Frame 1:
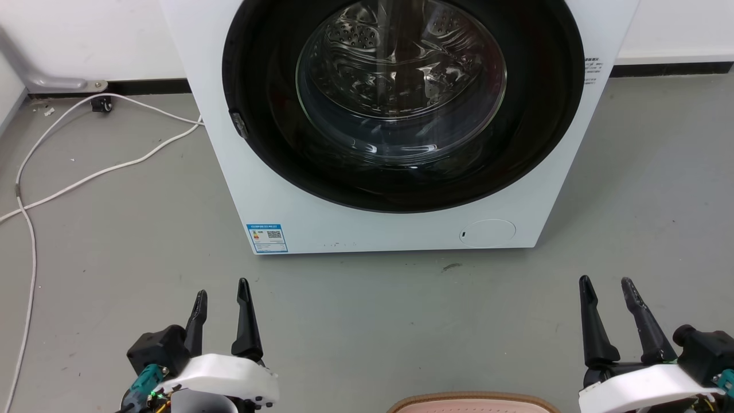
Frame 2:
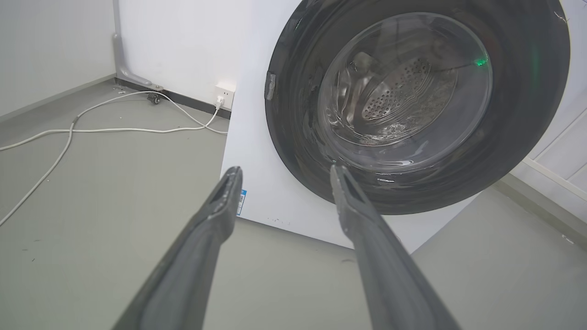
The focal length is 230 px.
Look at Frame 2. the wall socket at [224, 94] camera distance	42 inches
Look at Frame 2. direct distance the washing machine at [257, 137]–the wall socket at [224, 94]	26 inches
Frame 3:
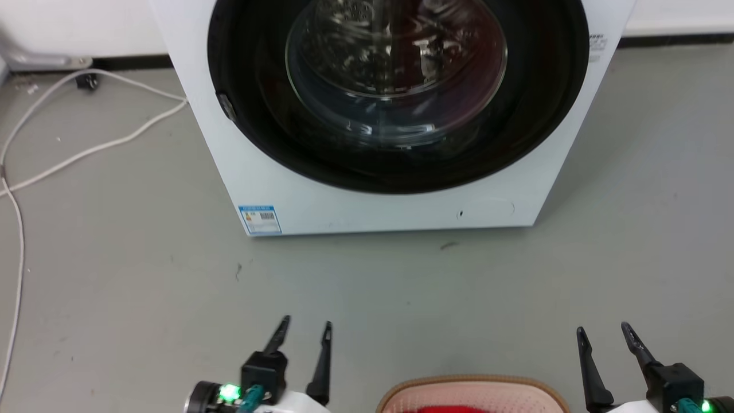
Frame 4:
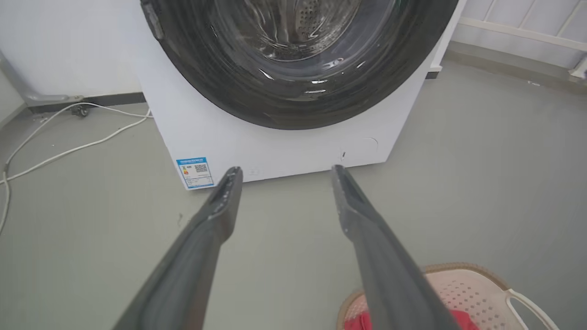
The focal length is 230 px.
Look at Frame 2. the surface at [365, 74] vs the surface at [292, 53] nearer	The surface at [292, 53]
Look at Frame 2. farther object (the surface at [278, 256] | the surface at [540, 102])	The surface at [278, 256]
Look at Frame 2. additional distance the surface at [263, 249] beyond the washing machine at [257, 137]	6 inches
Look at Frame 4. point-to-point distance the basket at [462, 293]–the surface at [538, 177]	25 inches
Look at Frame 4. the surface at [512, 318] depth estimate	13 inches
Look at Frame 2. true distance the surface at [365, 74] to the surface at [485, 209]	51 inches
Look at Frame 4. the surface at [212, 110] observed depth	18 inches
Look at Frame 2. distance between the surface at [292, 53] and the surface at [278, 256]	21 inches
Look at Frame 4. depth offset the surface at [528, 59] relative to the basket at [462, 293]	38 inches
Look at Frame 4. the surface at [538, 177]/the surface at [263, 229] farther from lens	The surface at [538, 177]
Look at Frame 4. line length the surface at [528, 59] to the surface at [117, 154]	91 inches
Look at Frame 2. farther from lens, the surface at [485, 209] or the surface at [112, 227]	The surface at [485, 209]
